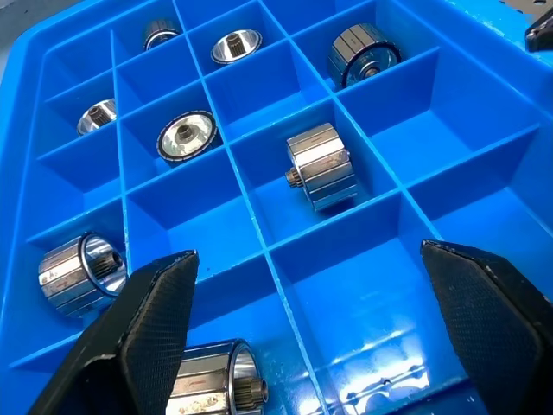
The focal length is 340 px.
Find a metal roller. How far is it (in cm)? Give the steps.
Location: (81, 274)
Endpoints: (67, 243), (99, 308)
Span in pixels = √((99 - 67)² + (308 - 243)²) = 72 px
True span ≈ 3.1 cm
Depth = focal length × true span / span in pixels = 340 × 3.1 / 72 = 14.6 cm
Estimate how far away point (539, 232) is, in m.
0.124
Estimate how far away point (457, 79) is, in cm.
14.1
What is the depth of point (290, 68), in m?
0.188
